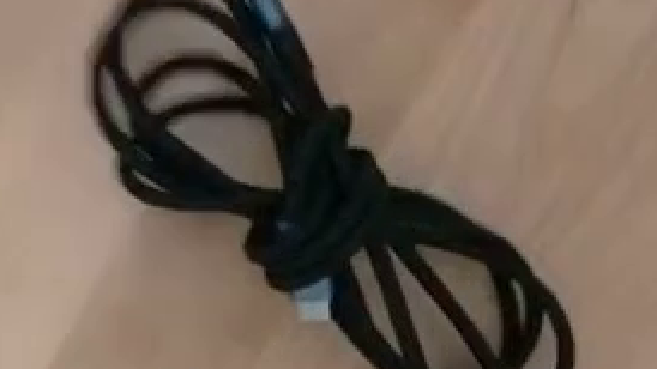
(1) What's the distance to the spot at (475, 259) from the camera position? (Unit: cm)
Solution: 20.0cm
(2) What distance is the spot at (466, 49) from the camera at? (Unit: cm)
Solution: 21.7cm
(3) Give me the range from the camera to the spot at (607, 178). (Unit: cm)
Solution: 21.8cm
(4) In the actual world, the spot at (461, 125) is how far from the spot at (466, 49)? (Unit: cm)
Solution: 2.1cm
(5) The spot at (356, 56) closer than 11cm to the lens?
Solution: no
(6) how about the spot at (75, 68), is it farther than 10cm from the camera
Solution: yes
